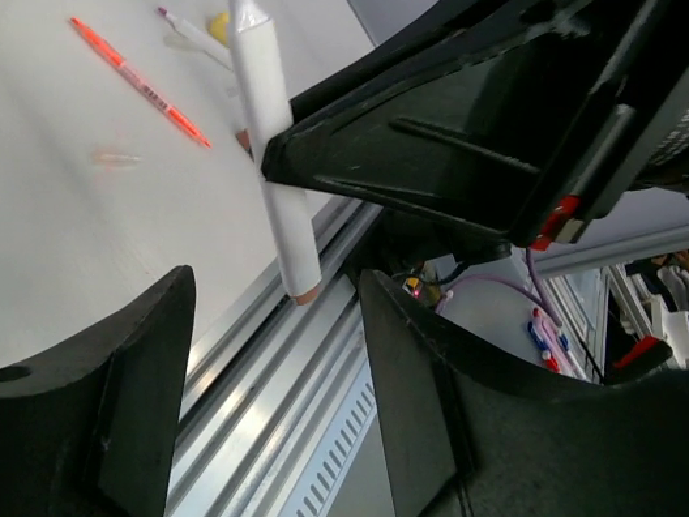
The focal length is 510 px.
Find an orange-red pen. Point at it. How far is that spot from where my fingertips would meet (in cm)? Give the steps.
Where the fingertips would meet: pixel (281, 282), depth ≈ 14.9 cm
Orange-red pen: pixel (90, 35), depth ≈ 37.1 cm
Ahead = object depth − fingertip depth = 37.1 − 14.9 = 22.2 cm
Right of the fingertips ≈ -14.3 cm
Down from the fingertips ≈ -15.2 cm
Total distance = √(ahead² + right² + down²) = √(22.2² + (-14.3)² + (-15.2)²) = 30.5 cm
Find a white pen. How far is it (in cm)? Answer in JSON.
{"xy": [185, 29], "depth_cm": 44.1}
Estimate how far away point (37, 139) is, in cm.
32.3
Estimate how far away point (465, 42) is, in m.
0.133
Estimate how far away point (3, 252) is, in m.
0.288
